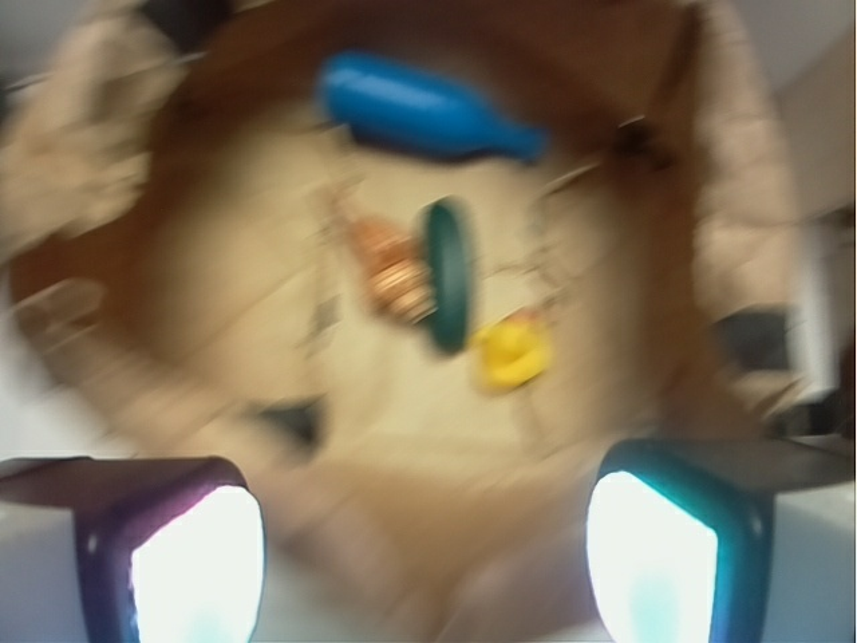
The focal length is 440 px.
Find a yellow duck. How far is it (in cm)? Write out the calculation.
Position in the image: (513, 347)
Endpoints: (478, 368), (546, 334)
Apparent size = √((546 − 478)² + (368 − 334)²) = 76 px
True size ≈ 4.0 cm
Distance from the camera = focal length × true size ÷ apparent size = 440 × 4.0 ÷ 76 = 23.2 cm
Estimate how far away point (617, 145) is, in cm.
23.6
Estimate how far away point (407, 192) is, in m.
0.23
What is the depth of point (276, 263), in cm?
21.7
